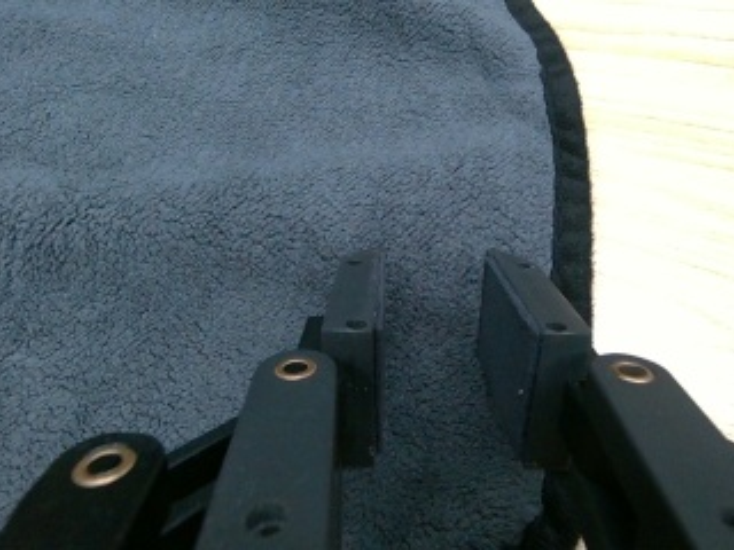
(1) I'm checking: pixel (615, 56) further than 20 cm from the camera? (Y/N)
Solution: N
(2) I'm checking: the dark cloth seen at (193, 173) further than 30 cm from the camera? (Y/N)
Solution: N
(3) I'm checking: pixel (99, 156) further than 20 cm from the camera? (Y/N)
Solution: N
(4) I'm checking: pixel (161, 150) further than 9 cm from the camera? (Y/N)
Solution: Y
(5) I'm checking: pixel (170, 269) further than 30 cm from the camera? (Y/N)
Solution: N
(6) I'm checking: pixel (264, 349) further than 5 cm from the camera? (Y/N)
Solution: Y
